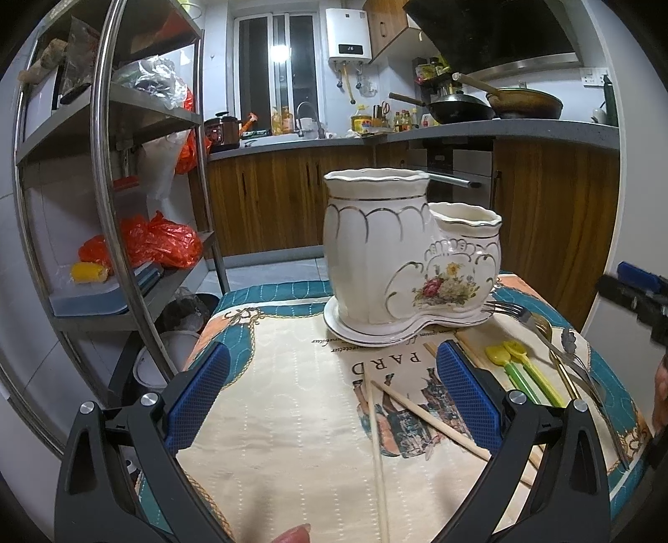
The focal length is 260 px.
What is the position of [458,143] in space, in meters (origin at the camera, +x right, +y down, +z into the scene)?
(0.427, -0.437, 0.706)

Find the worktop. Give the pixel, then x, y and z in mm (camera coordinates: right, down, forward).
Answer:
(292, 439), at (-26, 113, 149)

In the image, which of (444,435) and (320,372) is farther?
(320,372)

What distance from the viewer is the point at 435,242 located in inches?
7.58

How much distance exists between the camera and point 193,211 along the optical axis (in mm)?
1467

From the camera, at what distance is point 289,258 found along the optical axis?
5.639ft

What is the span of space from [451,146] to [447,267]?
769 mm

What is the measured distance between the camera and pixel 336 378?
202 mm

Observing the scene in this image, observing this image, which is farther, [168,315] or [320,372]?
[168,315]

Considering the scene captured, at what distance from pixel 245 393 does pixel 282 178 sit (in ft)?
4.881

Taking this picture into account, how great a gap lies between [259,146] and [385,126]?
39.07 inches

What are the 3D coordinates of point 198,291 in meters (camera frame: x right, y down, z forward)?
(-0.821, 0.106, 1.450)

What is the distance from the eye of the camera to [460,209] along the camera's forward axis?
0.243 metres

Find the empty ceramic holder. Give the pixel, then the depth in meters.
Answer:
[401,259], 0.178 meters

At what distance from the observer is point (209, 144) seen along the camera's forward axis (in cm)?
123.4

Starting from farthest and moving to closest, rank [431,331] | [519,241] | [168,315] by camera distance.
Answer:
[168,315] → [519,241] → [431,331]

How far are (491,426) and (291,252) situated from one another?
1.686m

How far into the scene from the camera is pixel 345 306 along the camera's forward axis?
222mm

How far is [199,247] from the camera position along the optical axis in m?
0.663
